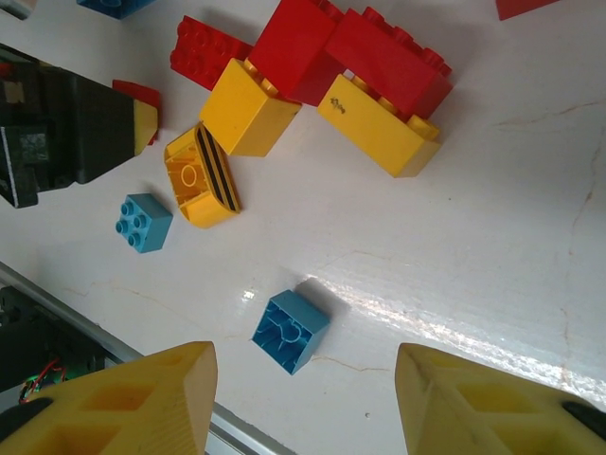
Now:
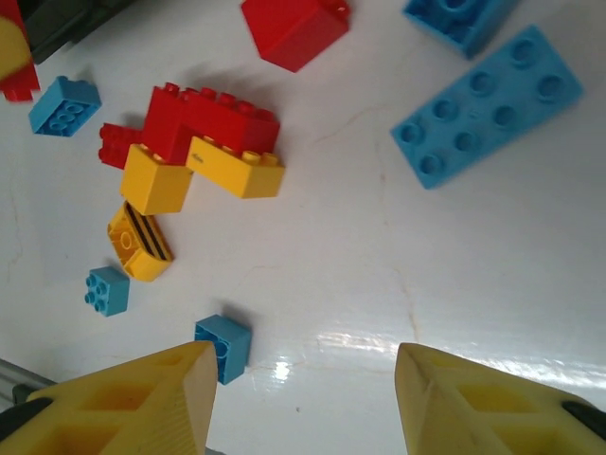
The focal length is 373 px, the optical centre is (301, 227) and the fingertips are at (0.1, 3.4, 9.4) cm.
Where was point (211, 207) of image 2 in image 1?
[312, 162]
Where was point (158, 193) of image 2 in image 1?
[253, 132]
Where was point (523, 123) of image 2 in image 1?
out of view
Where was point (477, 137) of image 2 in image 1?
out of view
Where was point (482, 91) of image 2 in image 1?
out of view
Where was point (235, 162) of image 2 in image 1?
[399, 127]
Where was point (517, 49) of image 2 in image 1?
out of view
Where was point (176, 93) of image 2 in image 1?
[325, 7]
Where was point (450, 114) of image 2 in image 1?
out of view
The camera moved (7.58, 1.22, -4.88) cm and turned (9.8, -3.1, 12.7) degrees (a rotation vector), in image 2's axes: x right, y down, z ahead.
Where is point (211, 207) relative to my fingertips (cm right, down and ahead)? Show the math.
Match in image 1: (312, 162)
Lens distortion: small
Corrected for the turn = (312, 162) rotated by (-9.8, 3.1, -12.7) degrees = (324, 223)
Disparity in x = 324 - 211 = 113 px
Pixels from centre = 324 - 301 = 23 px
Depth = (focal length * move right - pixels from centre * move ahead) / disparity = (373 * 7.58 - 23 * (-4.88)) / 113 = (2827.34 - (-112.24)) / 113 = 2939.58 / 113 = 26.0 cm
Right of the camera = (x - centre x) * depth / focal length = (211 - 301) * 26.0 / 373 = -6.3 cm
Down from the camera = (y - centre y) * depth / focal length = (207 - 227) * 26.0 / 373 = -1.4 cm
Offset = (right, down, depth) - fingertips = (-6.3, -1.4, 26.0) - (0.1, 3.4, 9.4) = (-6.4, -4.8, 16.6) cm
Would closing now pinch that exact spot? no
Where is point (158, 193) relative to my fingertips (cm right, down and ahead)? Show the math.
Match in image 1: (253, 132)
Lens distortion: small
Corrected for the turn = (253, 132) rotated by (-9.8, 3.1, -12.7) degrees = (262, 208)
Disparity in x = 262 - 158 = 104 px
Pixels from centre = 262 - 301 = -39 px
Depth = (focal length * move right - pixels from centre * move ahead) / disparity = (373 * 7.58 - (-39) * (-4.88)) / 104 = (2827.34 - 190.32) / 104 = 2637.02 / 104 = 25.4 cm
Right of the camera = (x - centre x) * depth / focal length = (158 - 301) * 25.4 / 373 = -9.7 cm
Down from the camera = (y - centre y) * depth / focal length = (193 - 227) * 25.4 / 373 = -2.3 cm
Offset = (right, down, depth) - fingertips = (-9.7, -2.3, 25.4) - (0.1, 3.4, 9.4) = (-9.8, -5.7, 16.0) cm
Would closing now pinch that exact spot? no
